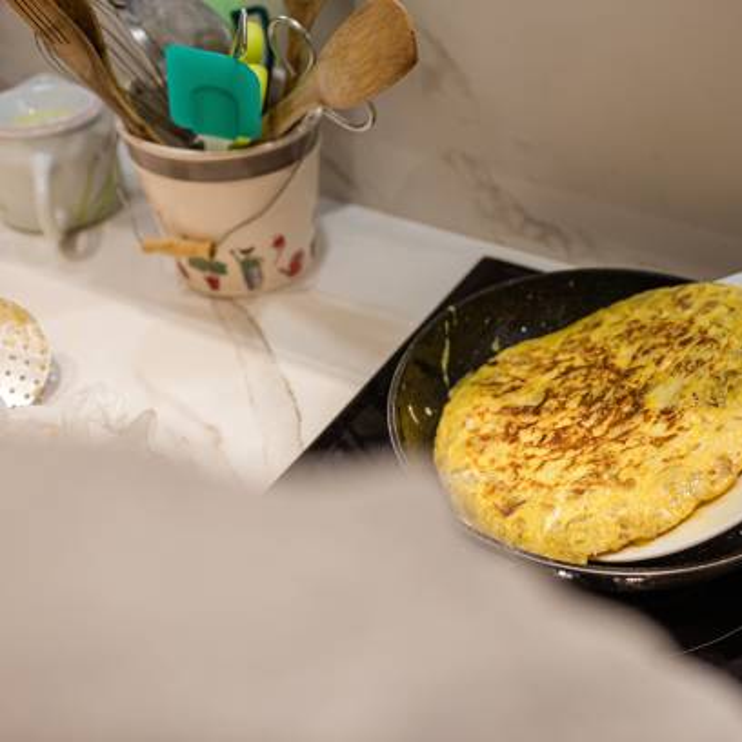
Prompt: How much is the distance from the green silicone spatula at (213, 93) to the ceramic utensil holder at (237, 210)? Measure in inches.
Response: 4.0in

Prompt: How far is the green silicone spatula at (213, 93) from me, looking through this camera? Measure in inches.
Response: 37.5in

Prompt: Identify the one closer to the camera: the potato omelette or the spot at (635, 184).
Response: the potato omelette

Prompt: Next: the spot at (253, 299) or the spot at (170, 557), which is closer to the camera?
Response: the spot at (170, 557)

